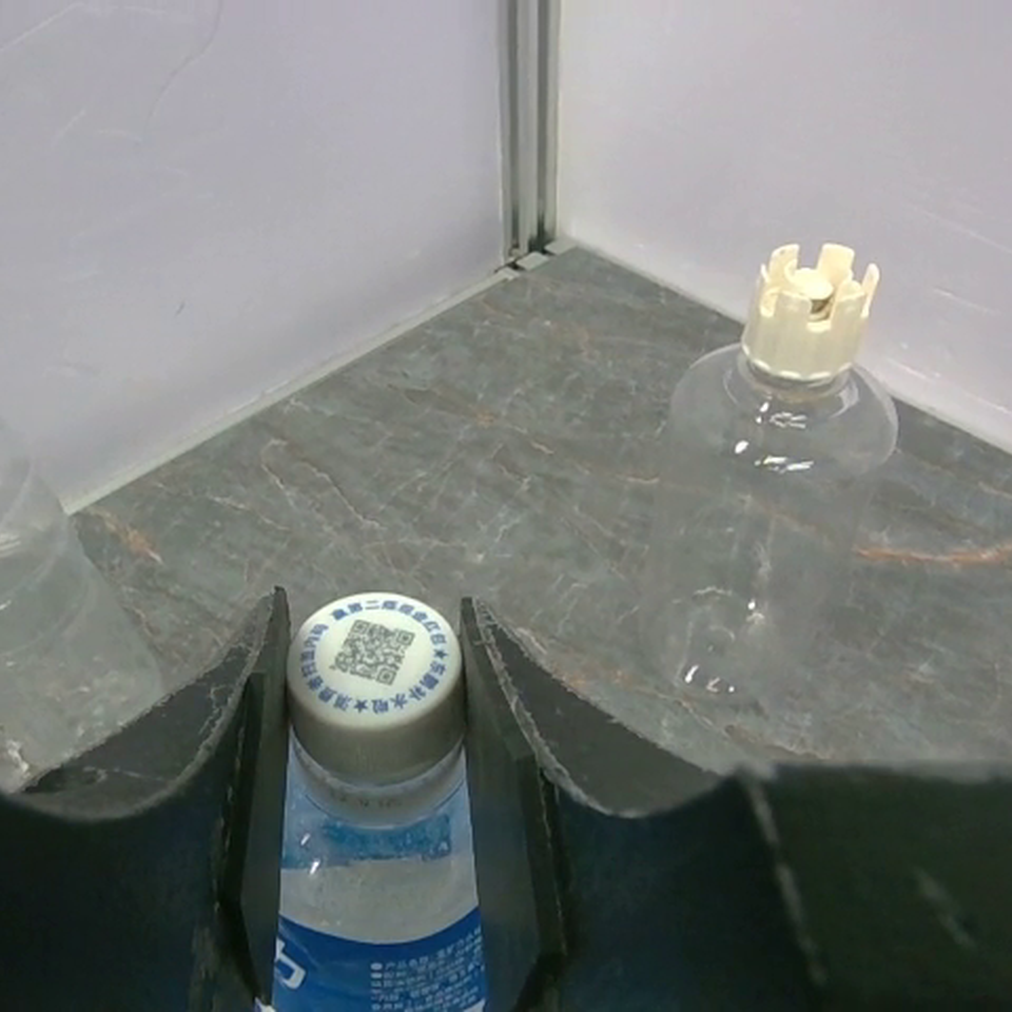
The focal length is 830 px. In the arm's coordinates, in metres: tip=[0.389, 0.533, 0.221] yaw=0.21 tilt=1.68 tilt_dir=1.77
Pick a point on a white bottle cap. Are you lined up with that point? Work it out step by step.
White bottle cap: at (376, 663)
Spot straight below the gripper: (439, 979)
Error right in the image ≈ 0.001 m
Error up in the image ≈ -0.021 m, after correcting for the viewing angle (in raw pixels, the point is above the landing spot)
Image right, in the arm's axes = (cos(yaw), sin(yaw)) = (cos(0.21), sin(0.21)) = (0.978, 0.208)
Image up, in the arm's axes = (-sin(yaw), cos(yaw)) = (-0.208, 0.978)
Move = error right · image right + error up · image up = 0.001 · (0.978, 0.208) + (-0.021) · (-0.208, 0.978) = (0.005, -0.020) m
Goal = tip + move = (0.389, 0.533) + (0.005, -0.020) = (0.394, 0.513) m
Length of the move = √(0.005² + (-0.020)²) = 0.021 m
Lined up (within 0.02 m)? 0.021 ≥ 0.02, so no
